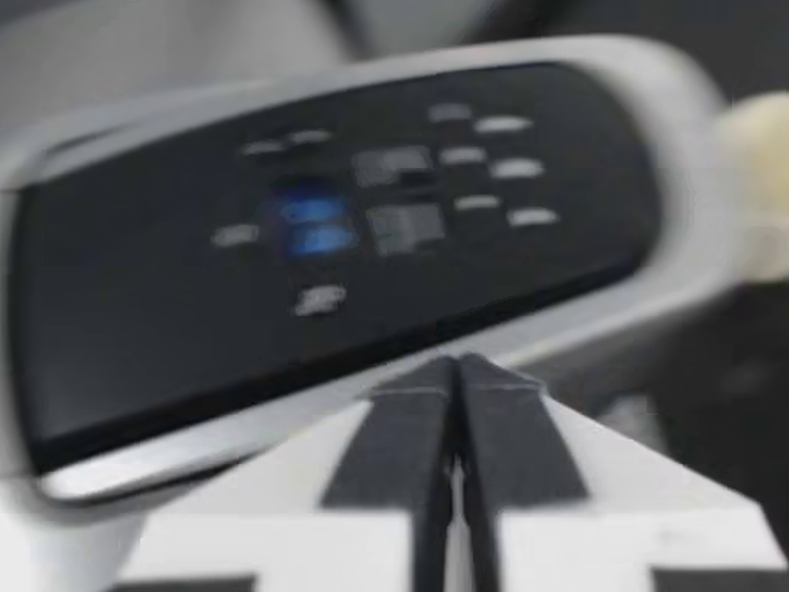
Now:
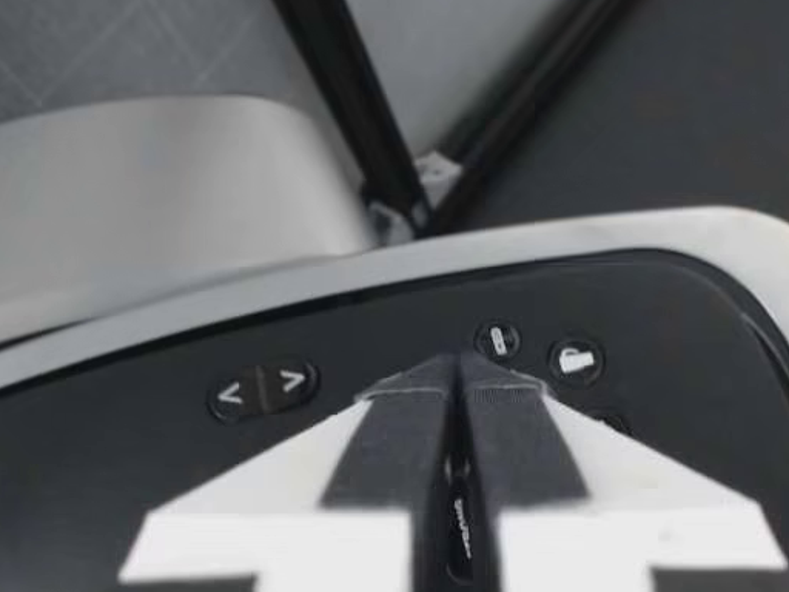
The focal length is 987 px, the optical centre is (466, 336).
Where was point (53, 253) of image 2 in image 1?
[127, 83]
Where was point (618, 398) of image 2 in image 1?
[525, 148]
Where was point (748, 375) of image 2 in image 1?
[612, 135]
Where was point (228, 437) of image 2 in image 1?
[261, 175]
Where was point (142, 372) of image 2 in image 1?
[200, 140]
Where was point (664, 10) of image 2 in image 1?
[590, 0]
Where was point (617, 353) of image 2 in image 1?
[524, 122]
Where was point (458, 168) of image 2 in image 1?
hidden
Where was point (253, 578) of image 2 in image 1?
on the gripper
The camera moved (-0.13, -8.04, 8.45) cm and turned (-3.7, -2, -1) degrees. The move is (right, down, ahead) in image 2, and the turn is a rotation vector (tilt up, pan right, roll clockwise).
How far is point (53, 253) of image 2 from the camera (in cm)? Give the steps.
Match in image 1: (127, 83)
Lens distortion: small
With the camera's turn undone = (127, 83) rotated by (3.7, 2, 1) degrees = (164, 11)
Disparity in y = 11 − 253 = -242 px
Pixels from centre = 11 − 336 = -325 px
Depth = (focal length × move down − pixels from centre × move ahead) ÷ disparity = (987 × (-8.04) − (-325) × 8.45) ÷ (-242) = (-7935.48 − (-2746.25)) ÷ (-242) = -5189.23 ÷ (-242) = 21.4 cm
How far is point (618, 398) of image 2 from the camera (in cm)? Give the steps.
Match in image 1: (525, 148)
Lens distortion: small
With the camera's turn undone = (525, 148) rotated by (3.7, 2, 1) degrees = (565, 82)
Disparity in y = 82 − 398 = -316 px
Pixels from centre = 82 − 336 = -254 px
Depth = (focal length × move down − pixels from centre × move ahead) ÷ disparity = (987 × (-8.04) − (-254) × 8.45) ÷ (-316) = (-7935.48 − (-2146.3)) ÷ (-316) = -5789.18 ÷ (-316) = 18.3 cm
